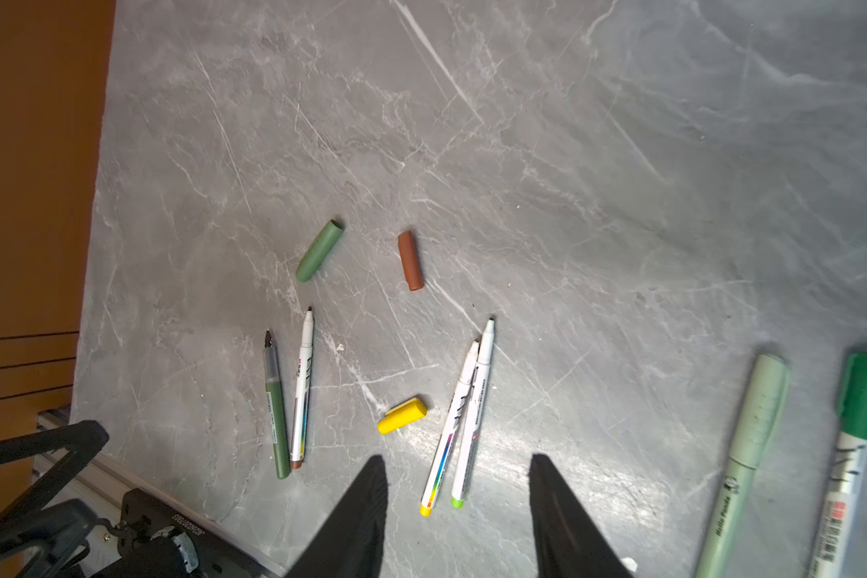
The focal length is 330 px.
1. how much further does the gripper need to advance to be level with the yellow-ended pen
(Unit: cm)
around 10.9 centimetres
